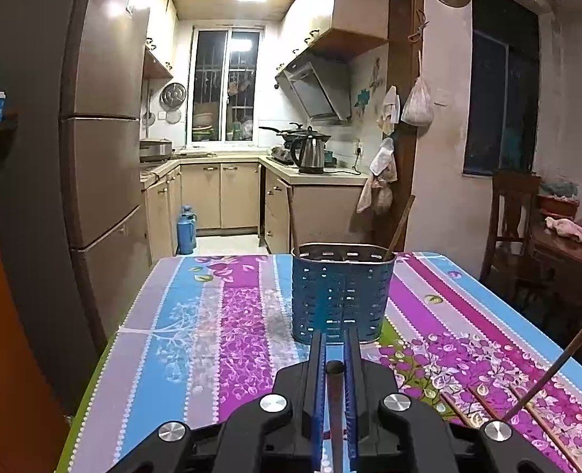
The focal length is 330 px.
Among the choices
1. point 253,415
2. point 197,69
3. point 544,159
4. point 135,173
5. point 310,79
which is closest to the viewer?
point 253,415

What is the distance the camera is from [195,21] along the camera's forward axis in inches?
118.87

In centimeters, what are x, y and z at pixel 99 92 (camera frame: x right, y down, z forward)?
(-57.5, -42.2, 78.5)

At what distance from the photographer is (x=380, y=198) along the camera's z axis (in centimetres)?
173.7

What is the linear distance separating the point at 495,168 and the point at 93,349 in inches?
93.97

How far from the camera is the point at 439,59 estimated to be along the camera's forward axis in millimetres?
1475

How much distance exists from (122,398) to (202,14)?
11.906ft

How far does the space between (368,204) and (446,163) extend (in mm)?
510

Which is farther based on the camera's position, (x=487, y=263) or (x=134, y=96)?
(x=487, y=263)

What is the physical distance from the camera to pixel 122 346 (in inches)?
18.31

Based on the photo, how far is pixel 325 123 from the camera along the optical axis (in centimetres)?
284.4

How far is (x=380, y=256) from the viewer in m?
0.512

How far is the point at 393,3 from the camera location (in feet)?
5.040

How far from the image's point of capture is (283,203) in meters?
2.034

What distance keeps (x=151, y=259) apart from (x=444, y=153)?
1.745 metres

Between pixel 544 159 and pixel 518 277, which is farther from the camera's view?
pixel 544 159

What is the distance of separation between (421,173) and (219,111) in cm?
260.6

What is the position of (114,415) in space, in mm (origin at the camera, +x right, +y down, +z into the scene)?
(-232, 219, 330)

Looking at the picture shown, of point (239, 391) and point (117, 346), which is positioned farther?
point (117, 346)

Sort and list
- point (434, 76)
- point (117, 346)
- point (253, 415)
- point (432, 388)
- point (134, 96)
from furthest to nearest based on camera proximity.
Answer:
1. point (434, 76)
2. point (134, 96)
3. point (117, 346)
4. point (432, 388)
5. point (253, 415)

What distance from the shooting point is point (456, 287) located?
69.2cm

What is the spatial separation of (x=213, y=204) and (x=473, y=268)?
241.4cm

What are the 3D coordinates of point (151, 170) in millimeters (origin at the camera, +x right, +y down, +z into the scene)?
(-979, -458, 2137)
